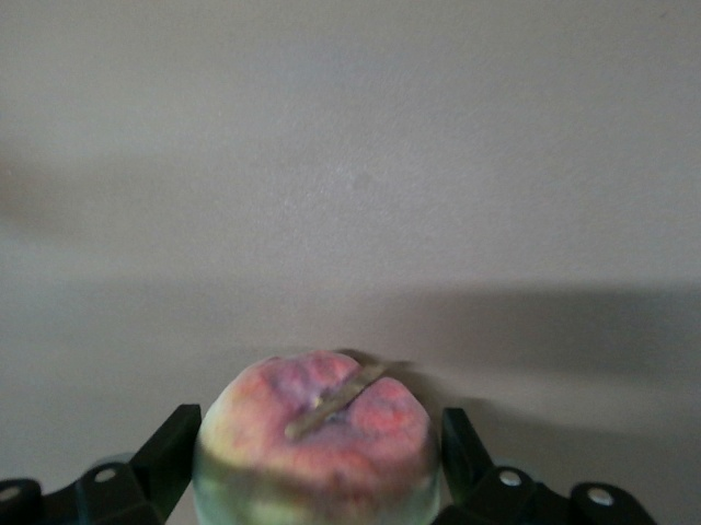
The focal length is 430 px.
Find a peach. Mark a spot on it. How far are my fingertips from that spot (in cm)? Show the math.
Where the fingertips would meet: pixel (325, 418), depth ~ 16.4 cm
Peach: pixel (364, 469), depth ~ 12.0 cm
Forward = object depth - fingertip depth = 12.0 - 16.4 = -4.4 cm
Right of the fingertips ~ 1.4 cm
Down from the fingertips ~ -0.1 cm
Total distance = sqrt(forward**2 + right**2 + down**2) = sqrt((-4.4)**2 + 1.4**2 + (-0.1)**2) = 4.6 cm
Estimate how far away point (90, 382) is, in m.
0.214
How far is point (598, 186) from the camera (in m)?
0.149
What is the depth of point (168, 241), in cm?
19.9
